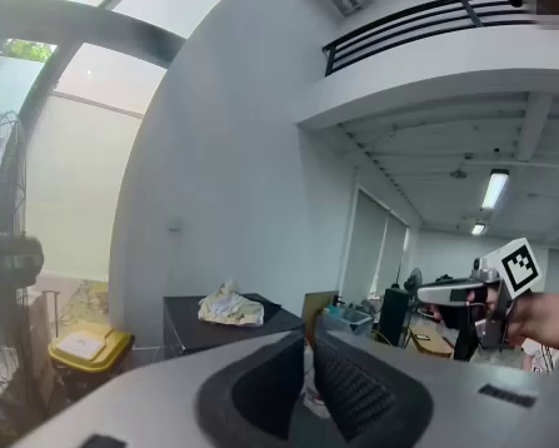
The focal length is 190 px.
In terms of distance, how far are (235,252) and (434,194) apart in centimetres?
364.3

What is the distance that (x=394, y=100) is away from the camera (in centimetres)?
110.8

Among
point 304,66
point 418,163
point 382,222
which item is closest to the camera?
point 304,66

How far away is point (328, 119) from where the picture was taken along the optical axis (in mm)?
1573

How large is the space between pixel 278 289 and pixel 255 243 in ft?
1.681

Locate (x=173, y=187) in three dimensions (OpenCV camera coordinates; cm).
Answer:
(-68.7, -24.4, 116.1)

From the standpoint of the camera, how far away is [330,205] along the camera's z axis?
2.142 meters

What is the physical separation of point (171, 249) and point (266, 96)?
1432 millimetres

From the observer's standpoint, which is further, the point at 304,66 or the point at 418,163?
the point at 418,163

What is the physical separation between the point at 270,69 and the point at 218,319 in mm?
1972

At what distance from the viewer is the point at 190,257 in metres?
1.238

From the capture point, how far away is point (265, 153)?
1.562 meters

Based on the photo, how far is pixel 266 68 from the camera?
1.470 m

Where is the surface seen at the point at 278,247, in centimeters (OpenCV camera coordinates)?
(-1.3, 20.8, 169.0)

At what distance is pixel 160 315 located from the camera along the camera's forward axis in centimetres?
108.8

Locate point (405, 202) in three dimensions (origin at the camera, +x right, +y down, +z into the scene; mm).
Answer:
(2803, -546, 3648)

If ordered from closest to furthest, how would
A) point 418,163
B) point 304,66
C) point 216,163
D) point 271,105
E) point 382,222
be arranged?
point 216,163 < point 271,105 < point 304,66 < point 418,163 < point 382,222

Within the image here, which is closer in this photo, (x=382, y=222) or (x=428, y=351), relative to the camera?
(x=428, y=351)

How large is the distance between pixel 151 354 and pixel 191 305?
0.484 m

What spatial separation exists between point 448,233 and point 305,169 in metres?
4.686

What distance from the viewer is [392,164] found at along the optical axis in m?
2.460

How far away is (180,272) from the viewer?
1.193 m

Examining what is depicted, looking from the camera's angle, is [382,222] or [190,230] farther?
[382,222]
